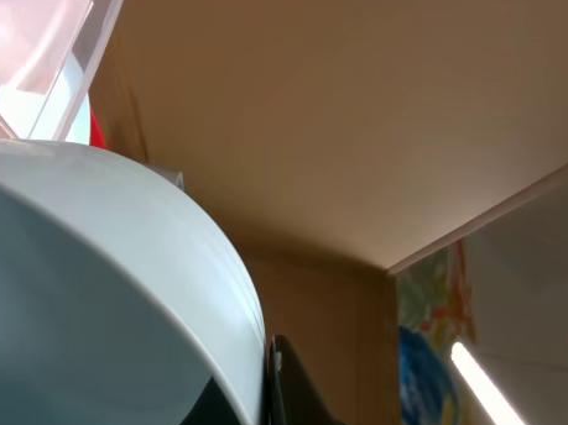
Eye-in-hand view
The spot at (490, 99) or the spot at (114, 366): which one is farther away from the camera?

the spot at (490, 99)

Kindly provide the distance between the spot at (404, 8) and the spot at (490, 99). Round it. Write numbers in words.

twenty-one centimetres

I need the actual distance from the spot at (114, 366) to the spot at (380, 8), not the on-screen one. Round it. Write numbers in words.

forty-nine centimetres

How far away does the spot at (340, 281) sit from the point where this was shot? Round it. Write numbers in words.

one hundred ten centimetres

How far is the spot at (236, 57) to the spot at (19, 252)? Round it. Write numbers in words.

fifty-one centimetres

